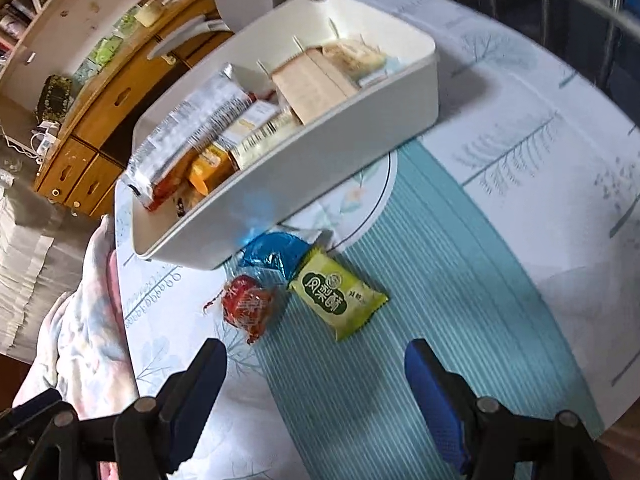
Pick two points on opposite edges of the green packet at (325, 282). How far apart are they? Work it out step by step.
Real size: about 7.0 cm
Endpoints: (304, 261), (365, 322)
Size in the image = sqrt((365 - 304)^2 + (322 - 261)^2) = 86 px
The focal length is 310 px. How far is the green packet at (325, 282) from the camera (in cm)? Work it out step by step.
Distance from the camera = focal length * real size / size in the image = 310 * 7.0 / 86 = 25.2 cm
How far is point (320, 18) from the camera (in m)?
0.32
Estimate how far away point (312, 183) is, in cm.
25.8
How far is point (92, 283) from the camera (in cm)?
58.7
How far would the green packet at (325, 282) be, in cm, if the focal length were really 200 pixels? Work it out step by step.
Distance from the camera = focal length * real size / size in the image = 200 * 7.0 / 86 = 16.3 cm
